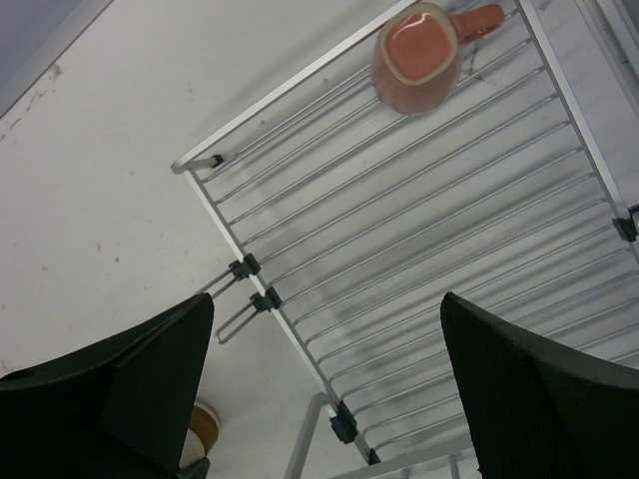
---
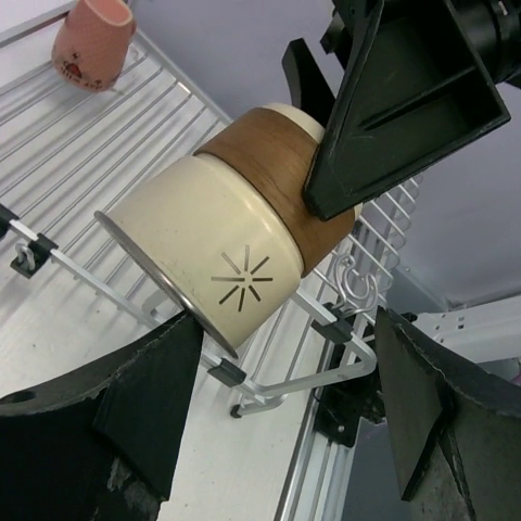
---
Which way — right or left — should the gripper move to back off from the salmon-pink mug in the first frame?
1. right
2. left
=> 2. left
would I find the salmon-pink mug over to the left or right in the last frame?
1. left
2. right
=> 1. left
